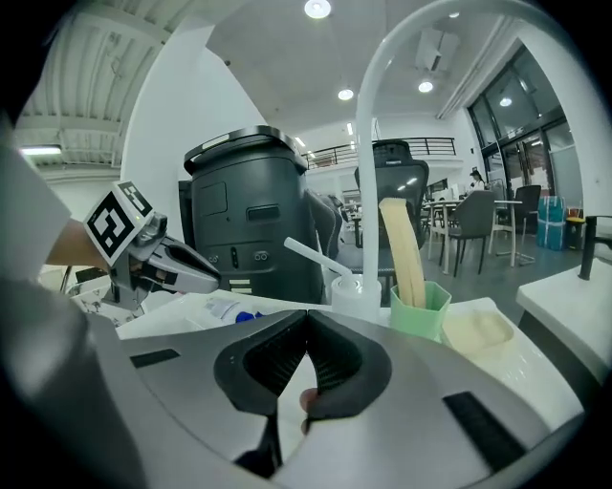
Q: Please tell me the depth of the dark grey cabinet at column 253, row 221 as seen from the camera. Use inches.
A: ~20.1 in
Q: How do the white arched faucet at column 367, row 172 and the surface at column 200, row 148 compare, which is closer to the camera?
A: The white arched faucet at column 367, row 172
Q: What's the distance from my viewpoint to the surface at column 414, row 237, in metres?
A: ~0.163 m
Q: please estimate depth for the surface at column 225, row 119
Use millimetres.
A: ~1606 mm
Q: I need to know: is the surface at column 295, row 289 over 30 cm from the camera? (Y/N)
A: Y
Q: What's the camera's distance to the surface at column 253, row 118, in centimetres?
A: ~227.0 cm
